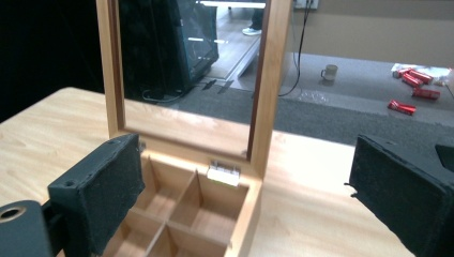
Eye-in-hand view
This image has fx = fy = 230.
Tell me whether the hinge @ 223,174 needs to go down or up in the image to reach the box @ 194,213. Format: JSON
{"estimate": "down"}
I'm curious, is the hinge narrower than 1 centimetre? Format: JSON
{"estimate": false}
